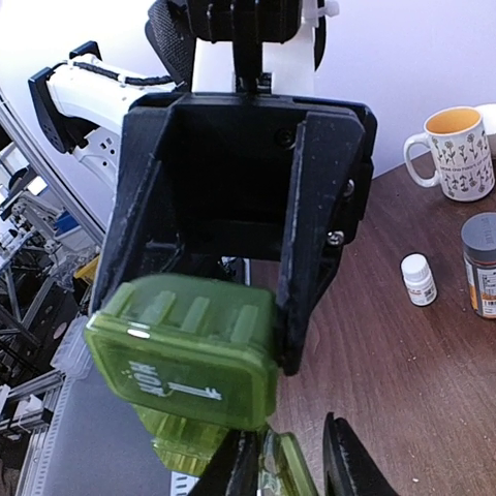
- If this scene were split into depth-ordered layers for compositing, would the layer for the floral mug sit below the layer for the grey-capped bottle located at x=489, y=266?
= yes
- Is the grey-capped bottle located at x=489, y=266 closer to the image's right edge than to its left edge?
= yes
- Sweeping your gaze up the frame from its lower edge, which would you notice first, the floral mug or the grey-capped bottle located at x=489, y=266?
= the grey-capped bottle
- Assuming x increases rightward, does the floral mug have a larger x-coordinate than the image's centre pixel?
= yes
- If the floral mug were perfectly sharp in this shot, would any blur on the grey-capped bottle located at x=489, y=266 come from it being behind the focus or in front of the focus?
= in front of the focus
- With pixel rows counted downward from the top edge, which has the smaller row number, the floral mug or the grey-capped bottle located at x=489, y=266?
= the floral mug
